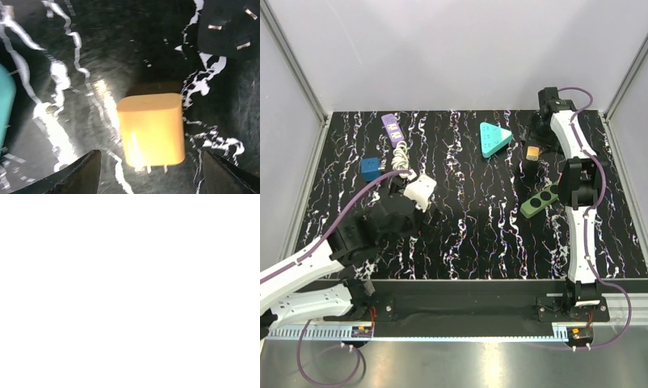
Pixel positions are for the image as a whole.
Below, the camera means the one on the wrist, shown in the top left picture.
- You're trying to reach the black three-prong plug @ <235, 21>. Move left or right?
- Right
- the orange plug @ <150, 131> less than 3.4 cm from the end effector fingertips
- Yes
